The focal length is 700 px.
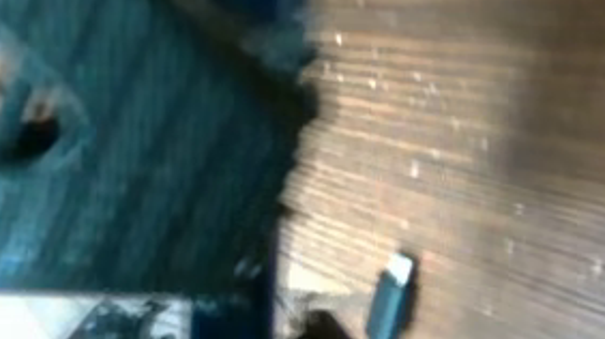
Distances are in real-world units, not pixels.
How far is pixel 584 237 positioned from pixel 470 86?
0.045 m

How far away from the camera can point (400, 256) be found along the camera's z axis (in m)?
0.212

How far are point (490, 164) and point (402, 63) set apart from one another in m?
0.039

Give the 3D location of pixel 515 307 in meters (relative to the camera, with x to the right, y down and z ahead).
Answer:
(0.053, 0.034, 0.185)

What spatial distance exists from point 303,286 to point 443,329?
58 millimetres

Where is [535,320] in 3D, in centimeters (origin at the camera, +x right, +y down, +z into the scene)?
(5.6, 3.6, 18.2)

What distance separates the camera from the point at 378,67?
0.209 meters

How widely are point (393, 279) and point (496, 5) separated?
84mm

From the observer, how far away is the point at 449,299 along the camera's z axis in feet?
0.659

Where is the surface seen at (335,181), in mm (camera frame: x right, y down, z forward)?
(10, 3, 229)

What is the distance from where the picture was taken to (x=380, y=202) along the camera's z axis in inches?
8.47

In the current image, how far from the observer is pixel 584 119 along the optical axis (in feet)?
0.540

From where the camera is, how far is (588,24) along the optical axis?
16.0 centimetres

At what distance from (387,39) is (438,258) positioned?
2.50 inches

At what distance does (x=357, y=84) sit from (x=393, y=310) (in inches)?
2.64

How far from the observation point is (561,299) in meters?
0.176

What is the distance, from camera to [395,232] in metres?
0.212

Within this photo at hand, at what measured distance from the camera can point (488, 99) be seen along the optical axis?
0.599ft
